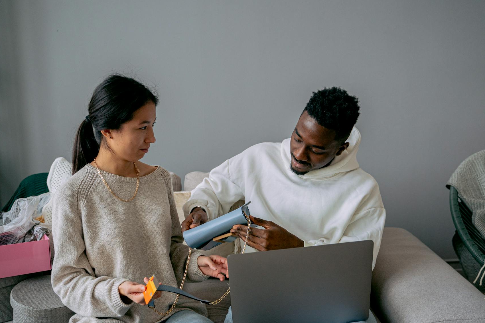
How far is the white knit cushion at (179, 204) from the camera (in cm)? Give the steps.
Edges: (178, 191), (180, 224)
Real span ≈ 15.3 cm
Apparent span = √((180 − 178)² + (224 − 191)²) = 33 px
Focal length ≈ 380 px
Distance from the camera = focal length × real span ÷ apparent span = 380 × 15.3 ÷ 33 = 176.2 cm
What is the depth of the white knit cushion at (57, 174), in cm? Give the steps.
Edges: (70, 162), (49, 191)
Real span ≈ 16.6 cm
Apparent span = √((70 − 49)² + (191 − 162)²) = 36 px
Distance from the camera = focal length × real span ÷ apparent span = 380 × 16.6 ÷ 36 = 175.2 cm
